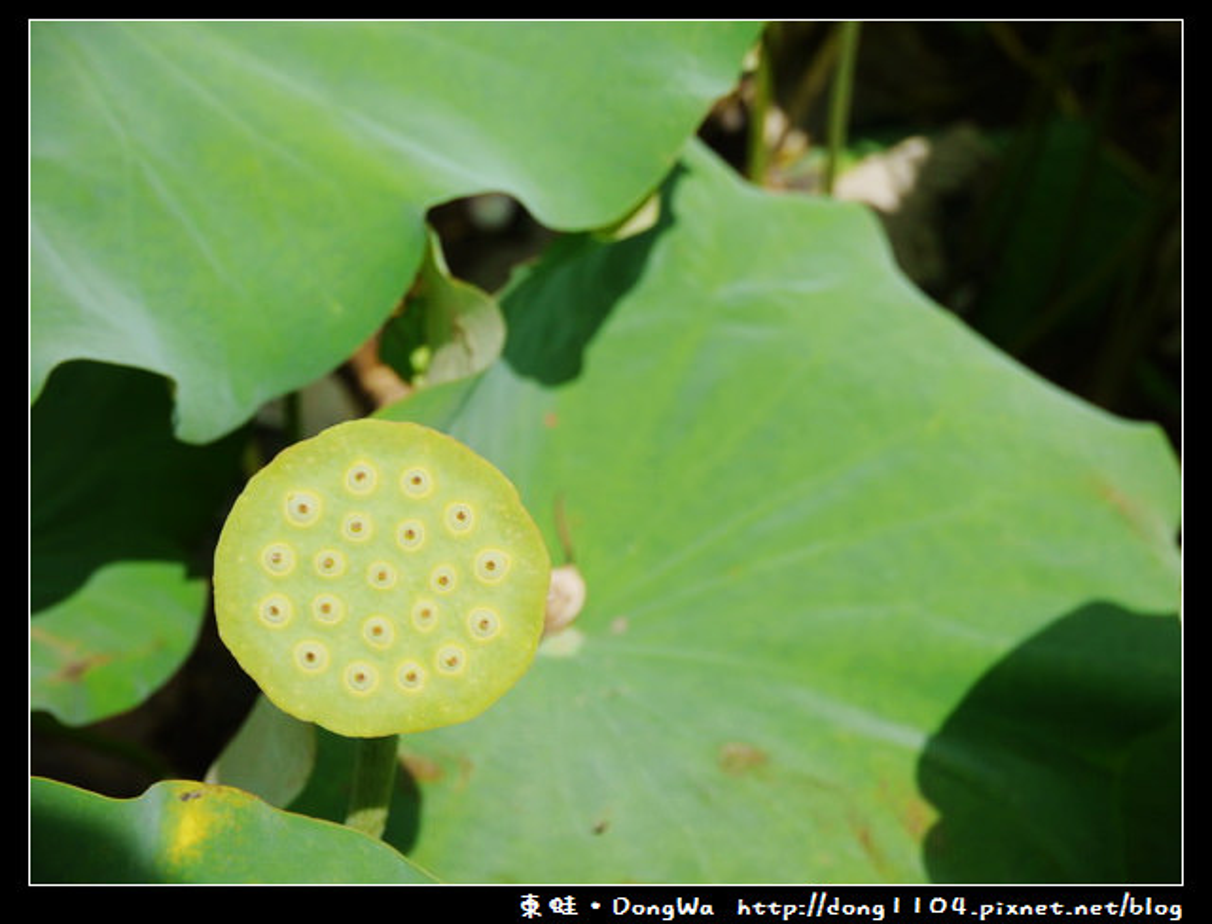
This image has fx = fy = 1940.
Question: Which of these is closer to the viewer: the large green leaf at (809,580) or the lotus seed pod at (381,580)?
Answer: The lotus seed pod

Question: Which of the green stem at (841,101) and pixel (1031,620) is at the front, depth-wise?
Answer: Pixel (1031,620)

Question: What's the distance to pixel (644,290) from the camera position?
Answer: 29.3 in

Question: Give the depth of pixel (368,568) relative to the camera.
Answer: 18.2 in

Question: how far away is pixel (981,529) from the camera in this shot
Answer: 27.8 in

